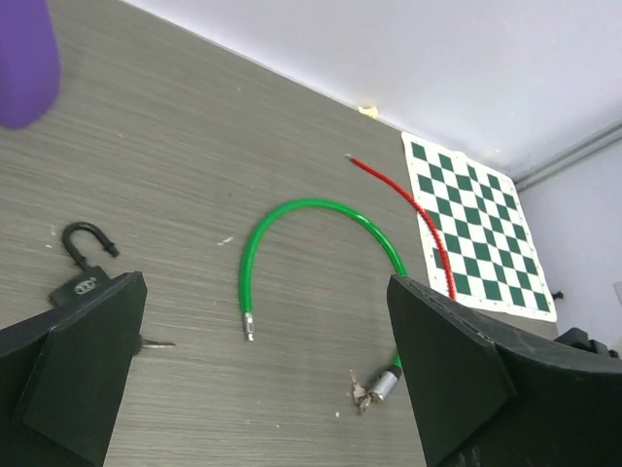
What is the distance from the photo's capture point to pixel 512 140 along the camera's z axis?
0.898 metres

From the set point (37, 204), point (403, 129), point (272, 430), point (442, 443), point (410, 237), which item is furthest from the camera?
point (403, 129)

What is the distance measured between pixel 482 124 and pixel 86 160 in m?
0.723

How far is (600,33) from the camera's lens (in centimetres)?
68.8

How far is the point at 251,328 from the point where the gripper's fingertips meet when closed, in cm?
33.2

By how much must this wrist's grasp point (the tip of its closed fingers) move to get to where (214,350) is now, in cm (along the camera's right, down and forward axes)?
(-8.6, 10.5, 28.9)

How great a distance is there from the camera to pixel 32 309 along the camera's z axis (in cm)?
35.6

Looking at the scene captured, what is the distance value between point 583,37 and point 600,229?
0.365 meters

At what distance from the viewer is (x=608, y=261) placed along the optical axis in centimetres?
82.9

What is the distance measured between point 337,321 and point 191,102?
353mm

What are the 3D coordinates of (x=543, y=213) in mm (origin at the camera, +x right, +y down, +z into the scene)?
(505, -44, 960)

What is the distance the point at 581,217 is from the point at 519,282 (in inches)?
8.35

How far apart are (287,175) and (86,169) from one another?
0.267m

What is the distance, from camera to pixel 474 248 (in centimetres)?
78.3

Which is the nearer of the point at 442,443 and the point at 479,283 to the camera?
the point at 442,443

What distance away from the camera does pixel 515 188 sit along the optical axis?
998mm

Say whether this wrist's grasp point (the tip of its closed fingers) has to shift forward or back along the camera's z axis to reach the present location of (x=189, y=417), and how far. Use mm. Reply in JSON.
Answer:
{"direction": "forward", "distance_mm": 248}

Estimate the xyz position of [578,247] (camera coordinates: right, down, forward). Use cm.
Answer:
(53.0, 2.8, 88.1)

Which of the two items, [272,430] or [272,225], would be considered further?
[272,225]

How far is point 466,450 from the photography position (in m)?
0.095

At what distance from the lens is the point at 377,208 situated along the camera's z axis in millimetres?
684

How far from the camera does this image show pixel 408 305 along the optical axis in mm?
133

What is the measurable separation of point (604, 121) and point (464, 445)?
96.5 cm

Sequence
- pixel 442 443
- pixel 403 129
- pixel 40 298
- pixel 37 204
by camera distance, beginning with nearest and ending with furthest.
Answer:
pixel 442 443 < pixel 40 298 < pixel 37 204 < pixel 403 129

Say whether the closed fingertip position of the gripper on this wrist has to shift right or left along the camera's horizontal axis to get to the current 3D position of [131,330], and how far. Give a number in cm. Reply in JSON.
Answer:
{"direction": "left", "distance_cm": 4.2}

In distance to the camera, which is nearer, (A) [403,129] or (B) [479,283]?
(B) [479,283]

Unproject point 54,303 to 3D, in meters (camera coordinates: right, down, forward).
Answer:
(-0.230, 0.062, 0.355)
